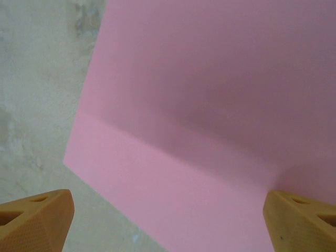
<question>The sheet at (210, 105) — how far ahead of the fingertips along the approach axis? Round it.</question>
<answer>0.03 m</answer>
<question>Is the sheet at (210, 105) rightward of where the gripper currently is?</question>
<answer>yes</answer>
